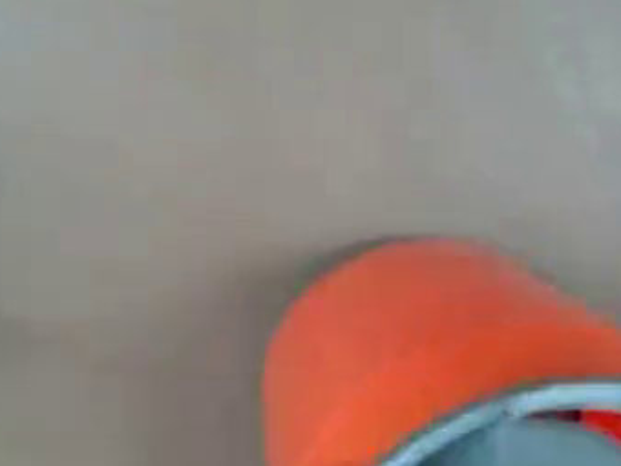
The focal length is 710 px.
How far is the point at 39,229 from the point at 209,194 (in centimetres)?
9.5

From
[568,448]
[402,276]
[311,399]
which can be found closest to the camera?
[568,448]

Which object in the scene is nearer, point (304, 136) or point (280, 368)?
point (280, 368)

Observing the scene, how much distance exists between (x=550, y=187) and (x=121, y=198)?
9.42 inches

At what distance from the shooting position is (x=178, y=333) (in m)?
0.40

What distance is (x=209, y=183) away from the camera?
15.49 inches

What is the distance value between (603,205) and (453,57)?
121 millimetres

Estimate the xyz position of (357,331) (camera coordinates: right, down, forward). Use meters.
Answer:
(0.020, 0.042, 0.299)

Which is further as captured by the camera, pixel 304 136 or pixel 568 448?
pixel 304 136

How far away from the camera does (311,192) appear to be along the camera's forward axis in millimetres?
398

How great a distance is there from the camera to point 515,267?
39.1 cm

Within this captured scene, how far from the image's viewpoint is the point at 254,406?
16.29 inches

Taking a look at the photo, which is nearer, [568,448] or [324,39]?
[568,448]

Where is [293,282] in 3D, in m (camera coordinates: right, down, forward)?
(-0.010, 0.029, 0.405)

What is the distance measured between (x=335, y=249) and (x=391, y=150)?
62mm

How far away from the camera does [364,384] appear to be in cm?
24.7

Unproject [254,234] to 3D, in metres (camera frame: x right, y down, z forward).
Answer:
(-0.031, 0.002, 0.399)

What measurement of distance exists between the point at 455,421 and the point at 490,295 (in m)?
0.10

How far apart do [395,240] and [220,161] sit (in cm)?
10.7

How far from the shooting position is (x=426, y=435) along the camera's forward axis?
20.1cm

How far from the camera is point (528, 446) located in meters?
0.20

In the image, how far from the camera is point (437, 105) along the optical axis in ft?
1.30

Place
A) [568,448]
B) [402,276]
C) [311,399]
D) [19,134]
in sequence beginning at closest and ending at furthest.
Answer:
1. [568,448]
2. [311,399]
3. [402,276]
4. [19,134]
